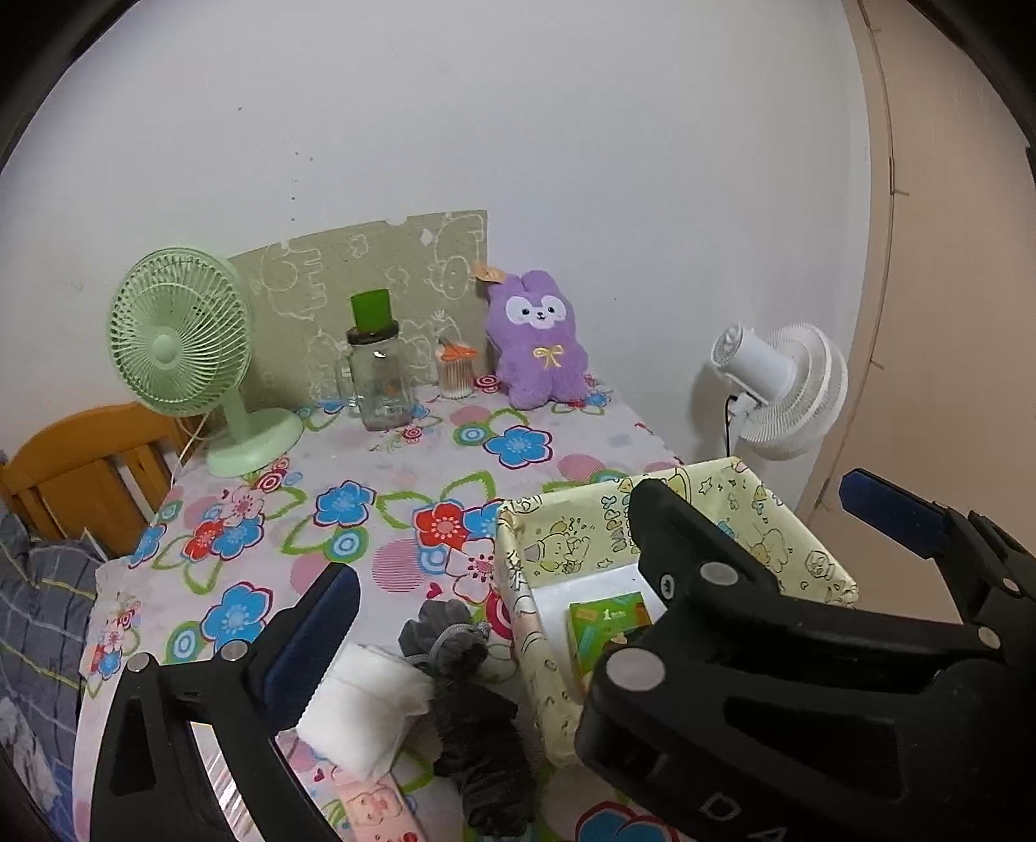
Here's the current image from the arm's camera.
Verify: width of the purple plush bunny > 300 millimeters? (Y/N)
N
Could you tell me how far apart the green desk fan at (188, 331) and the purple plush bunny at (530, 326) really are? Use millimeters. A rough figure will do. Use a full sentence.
The segment joining the green desk fan at (188, 331) and the purple plush bunny at (530, 326) has a length of 450 millimeters.
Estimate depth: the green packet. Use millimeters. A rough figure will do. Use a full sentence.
From the lens, the green packet is about 243 millimeters away.
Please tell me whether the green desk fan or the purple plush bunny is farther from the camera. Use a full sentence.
Of the pair the green desk fan and the purple plush bunny, the one farther out is the purple plush bunny.
